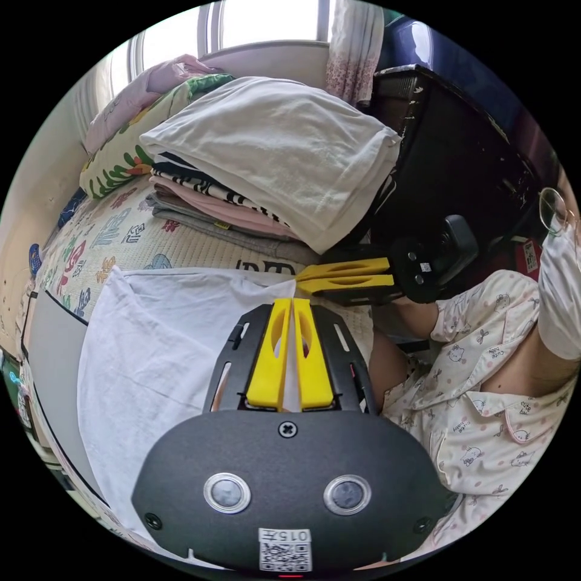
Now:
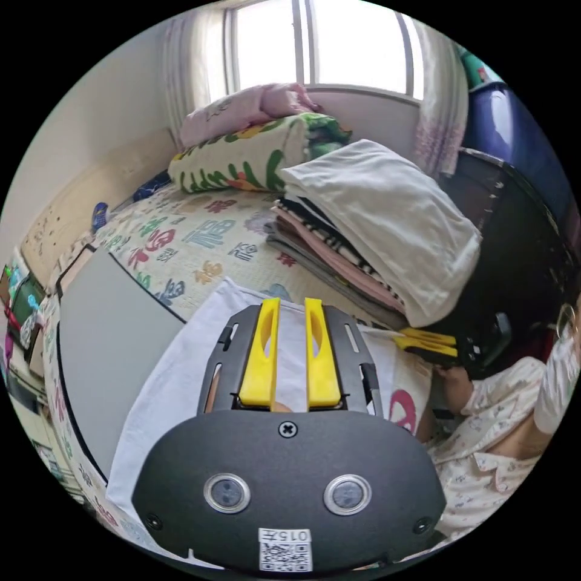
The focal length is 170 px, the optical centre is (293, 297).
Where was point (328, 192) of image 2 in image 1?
[181, 135]
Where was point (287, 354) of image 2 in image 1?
[163, 327]
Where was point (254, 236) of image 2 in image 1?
[144, 214]
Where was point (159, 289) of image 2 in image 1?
[76, 304]
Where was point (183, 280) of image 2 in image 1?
[89, 286]
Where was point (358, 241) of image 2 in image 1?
[218, 171]
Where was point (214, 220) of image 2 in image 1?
[115, 215]
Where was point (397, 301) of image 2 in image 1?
[282, 225]
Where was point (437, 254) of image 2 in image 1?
[319, 149]
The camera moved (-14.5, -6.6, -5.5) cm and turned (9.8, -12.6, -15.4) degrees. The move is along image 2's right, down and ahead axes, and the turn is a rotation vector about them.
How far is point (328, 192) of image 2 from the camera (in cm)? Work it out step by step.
Match in image 1: (181, 135)
Lens distortion: too large to triangulate
Depth by eye: about 30.4 cm
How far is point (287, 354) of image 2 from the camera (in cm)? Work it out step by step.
Match in image 1: (163, 327)
Lens distortion: too large to triangulate
Depth by eye: about 29.3 cm
